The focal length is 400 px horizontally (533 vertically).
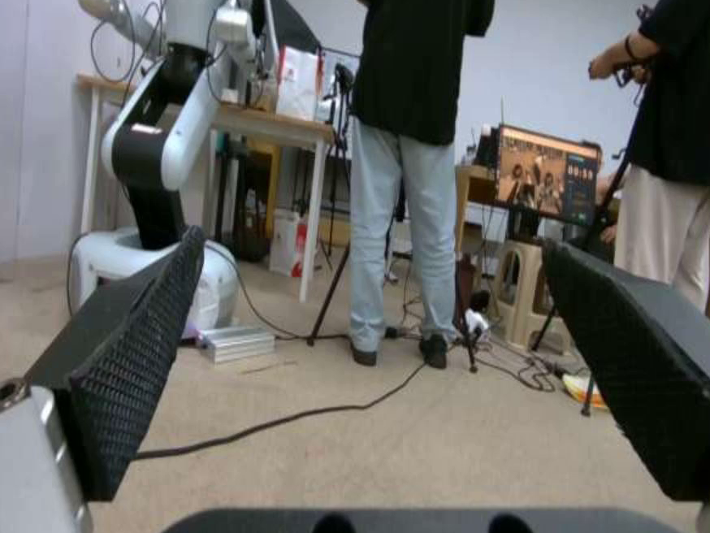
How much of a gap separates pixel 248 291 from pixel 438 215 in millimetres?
1023

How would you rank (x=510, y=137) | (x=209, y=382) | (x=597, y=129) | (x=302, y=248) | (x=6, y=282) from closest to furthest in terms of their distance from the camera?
(x=209, y=382) → (x=6, y=282) → (x=510, y=137) → (x=302, y=248) → (x=597, y=129)

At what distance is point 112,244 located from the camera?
122.0cm

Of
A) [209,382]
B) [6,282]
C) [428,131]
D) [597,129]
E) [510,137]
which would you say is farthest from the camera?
[597,129]

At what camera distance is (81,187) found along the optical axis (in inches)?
76.89

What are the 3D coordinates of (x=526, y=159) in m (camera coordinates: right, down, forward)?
(0.810, -0.380, 1.887)

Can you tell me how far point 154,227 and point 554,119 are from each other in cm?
410.5

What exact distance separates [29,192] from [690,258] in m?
2.621

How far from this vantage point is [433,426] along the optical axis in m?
1.117

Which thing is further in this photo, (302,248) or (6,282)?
(302,248)

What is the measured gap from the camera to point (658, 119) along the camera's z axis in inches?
49.40

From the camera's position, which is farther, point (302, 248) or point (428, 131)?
point (302, 248)

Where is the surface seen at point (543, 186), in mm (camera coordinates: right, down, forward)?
(889, -284, 1887)

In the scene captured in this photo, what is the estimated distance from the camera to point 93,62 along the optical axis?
1857 mm

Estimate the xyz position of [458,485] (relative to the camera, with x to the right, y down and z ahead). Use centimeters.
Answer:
(23.2, 36.9, 90.0)

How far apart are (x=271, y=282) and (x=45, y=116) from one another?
1181 millimetres

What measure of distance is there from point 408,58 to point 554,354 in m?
1.303

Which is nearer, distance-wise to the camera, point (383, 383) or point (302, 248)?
point (383, 383)

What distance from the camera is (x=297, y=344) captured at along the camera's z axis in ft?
4.818

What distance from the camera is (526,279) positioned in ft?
6.039

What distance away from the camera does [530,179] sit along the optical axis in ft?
6.179

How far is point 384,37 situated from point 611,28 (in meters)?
4.016

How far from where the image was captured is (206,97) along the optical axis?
1.291 meters
